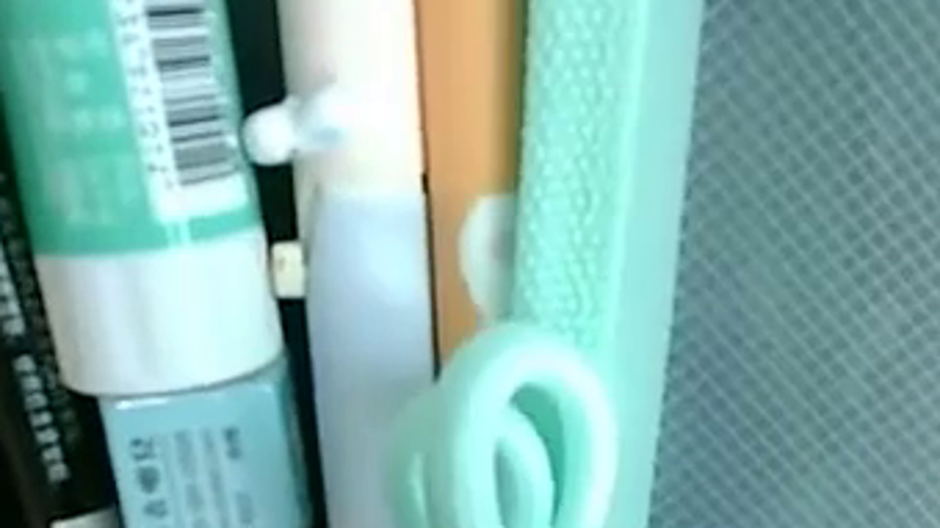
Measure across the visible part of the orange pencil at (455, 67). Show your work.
Physical size ≈ 1.1 cm
Edge pixels: (418, 67), (521, 67)
Size in the image = 521 - 418 = 103 px
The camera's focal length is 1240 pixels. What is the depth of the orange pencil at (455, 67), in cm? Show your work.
Depth = focal length × physical size / size in the image = 1240 × 1.1 / 103 = 13.2 cm
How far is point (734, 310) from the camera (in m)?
0.155
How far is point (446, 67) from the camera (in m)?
0.131
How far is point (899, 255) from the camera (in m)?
0.152
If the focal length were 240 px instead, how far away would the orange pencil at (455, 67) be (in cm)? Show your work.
Depth = focal length × physical size / size in the image = 240 × 1.1 / 103 = 2.6 cm
